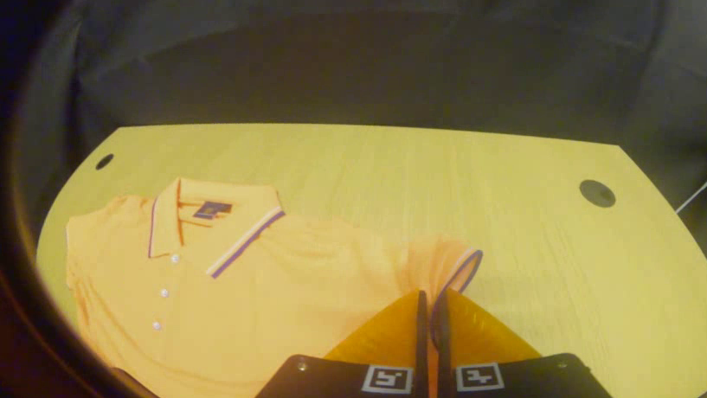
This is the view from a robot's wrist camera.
Query: Which has more distance from the camera: the orange shirt at (222, 304) or point (640, 147)?
Result: Point (640, 147).
Query: Which has more distance from the camera: the collar at (213, 227) or point (430, 317)?
Result: The collar at (213, 227).
Query: Which has more distance from the camera: the counter at (481, 201) or point (446, 113)?
Result: Point (446, 113).
